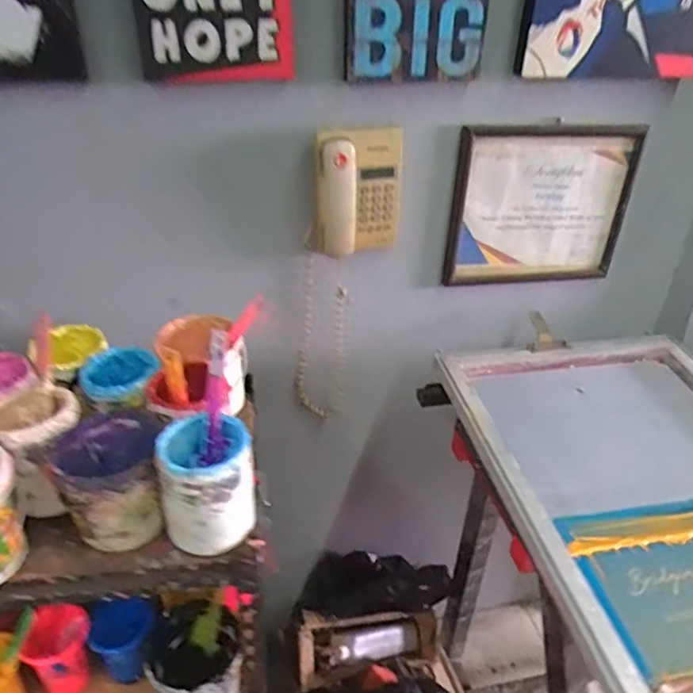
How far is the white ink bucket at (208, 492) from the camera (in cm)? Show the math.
Opposite edges: (204, 411), (204, 556)
Real span ≈ 17.3 cm
Span in pixels = 556 - 411 = 145 px
Focal length ≈ 580 px
Distance from the camera = focal length × real span / span in pixels = 580 × 17.3 / 145 = 69.2 cm
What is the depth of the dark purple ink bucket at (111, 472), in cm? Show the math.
Opposite edges: (103, 413), (103, 552)
Real span ≈ 17.4 cm
Span in pixels = 552 - 413 = 139 px
Distance from the camera = focal length × real span / span in pixels = 580 × 17.4 / 139 = 72.6 cm
